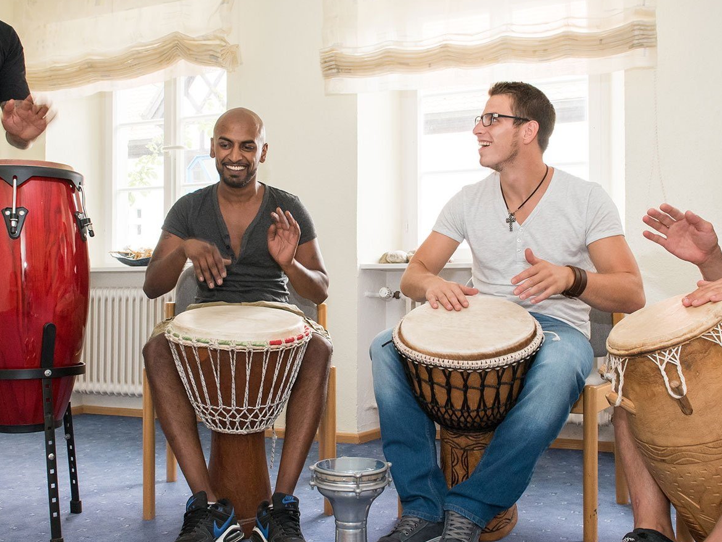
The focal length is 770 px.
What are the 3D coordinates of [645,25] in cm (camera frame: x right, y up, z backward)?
(119, 103, -330)

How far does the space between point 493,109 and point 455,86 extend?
125cm

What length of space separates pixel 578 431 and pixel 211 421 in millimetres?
2031

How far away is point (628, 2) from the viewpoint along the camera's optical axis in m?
3.33

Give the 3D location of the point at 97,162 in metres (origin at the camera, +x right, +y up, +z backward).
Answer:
(-1.72, 0.71, -4.97)

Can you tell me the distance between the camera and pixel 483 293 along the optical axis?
243 centimetres

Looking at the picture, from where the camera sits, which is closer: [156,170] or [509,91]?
[509,91]

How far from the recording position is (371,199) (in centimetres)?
393

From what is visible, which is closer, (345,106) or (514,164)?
(514,164)

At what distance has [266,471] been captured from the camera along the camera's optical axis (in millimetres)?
2266

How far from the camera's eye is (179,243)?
2538mm

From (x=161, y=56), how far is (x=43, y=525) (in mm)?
2764

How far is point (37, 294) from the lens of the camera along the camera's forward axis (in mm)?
2000

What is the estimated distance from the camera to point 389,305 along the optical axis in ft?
13.2

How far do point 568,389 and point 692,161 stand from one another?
1.73 m

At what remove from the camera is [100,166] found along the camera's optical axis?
195 inches

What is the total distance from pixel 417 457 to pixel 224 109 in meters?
2.91

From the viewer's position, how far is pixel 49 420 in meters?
2.02

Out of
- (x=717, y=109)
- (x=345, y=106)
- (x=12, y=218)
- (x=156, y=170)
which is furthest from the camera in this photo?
(x=156, y=170)

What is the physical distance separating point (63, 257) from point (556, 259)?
1.41m

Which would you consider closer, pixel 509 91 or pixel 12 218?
pixel 12 218

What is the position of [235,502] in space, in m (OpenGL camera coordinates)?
(-0.36, -0.67, -2.22)

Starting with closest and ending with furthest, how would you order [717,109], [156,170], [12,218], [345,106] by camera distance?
[12,218]
[717,109]
[345,106]
[156,170]
